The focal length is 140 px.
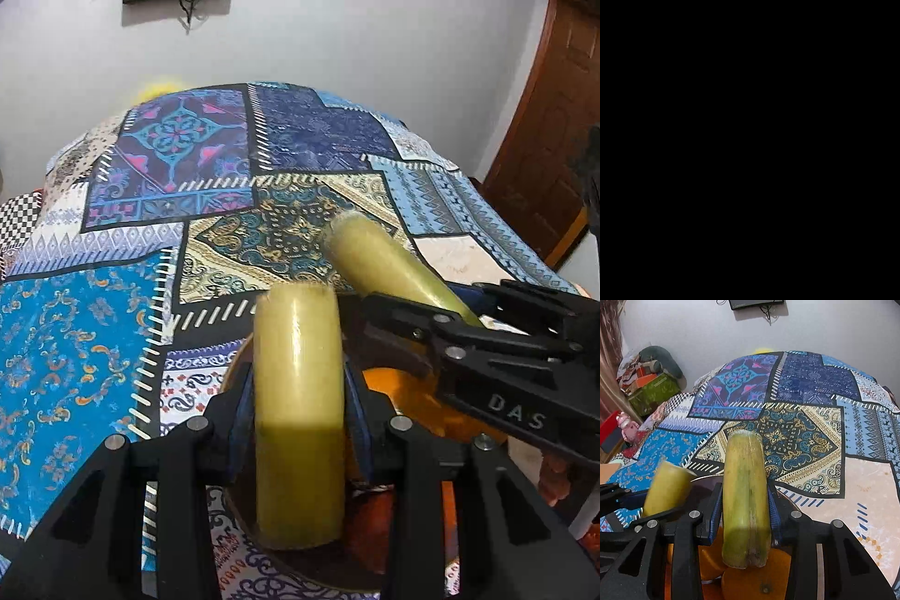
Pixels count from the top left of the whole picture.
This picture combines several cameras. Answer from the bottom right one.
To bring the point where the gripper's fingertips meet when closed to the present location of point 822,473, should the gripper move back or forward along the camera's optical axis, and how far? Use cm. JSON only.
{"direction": "forward", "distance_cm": 4.9}

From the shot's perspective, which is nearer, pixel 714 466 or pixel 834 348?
pixel 714 466

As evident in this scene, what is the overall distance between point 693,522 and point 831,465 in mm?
188

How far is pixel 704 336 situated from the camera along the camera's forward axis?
0.92 metres

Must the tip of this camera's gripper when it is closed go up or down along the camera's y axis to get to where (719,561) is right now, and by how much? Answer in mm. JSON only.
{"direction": "down", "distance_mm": 49}

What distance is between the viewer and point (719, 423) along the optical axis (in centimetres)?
30.3

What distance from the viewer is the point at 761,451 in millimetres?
122

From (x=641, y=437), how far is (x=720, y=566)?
2.762 ft

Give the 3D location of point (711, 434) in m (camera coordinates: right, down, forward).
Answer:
(-0.077, -0.031, 0.279)

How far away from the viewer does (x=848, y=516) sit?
4.63 inches

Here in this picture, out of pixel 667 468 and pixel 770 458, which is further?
pixel 770 458

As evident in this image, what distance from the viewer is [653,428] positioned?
731 millimetres

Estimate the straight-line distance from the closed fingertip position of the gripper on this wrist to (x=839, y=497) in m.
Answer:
0.12

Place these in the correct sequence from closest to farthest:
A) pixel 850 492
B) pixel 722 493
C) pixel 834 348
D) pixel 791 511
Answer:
pixel 791 511 → pixel 722 493 → pixel 850 492 → pixel 834 348

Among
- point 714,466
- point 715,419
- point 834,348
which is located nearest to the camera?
point 714,466

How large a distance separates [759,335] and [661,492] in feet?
4.02

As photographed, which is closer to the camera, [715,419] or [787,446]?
[787,446]

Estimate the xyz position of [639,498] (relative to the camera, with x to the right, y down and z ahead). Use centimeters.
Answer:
(-11.0, 4.8, 10.5)

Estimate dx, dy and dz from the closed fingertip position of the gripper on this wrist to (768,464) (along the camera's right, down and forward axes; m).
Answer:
(0.031, -0.019, 0.077)

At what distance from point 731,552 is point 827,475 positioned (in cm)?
15.7

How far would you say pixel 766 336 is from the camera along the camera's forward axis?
85.8 cm

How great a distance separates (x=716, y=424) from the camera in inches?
11.96

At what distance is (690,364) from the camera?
3.817ft

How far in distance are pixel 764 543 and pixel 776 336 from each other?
123.5cm

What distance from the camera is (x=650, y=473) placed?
21.8 cm

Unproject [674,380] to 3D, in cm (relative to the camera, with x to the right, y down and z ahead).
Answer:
(-81.3, -76.3, 126.6)

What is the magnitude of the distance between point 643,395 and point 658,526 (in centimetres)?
144.4
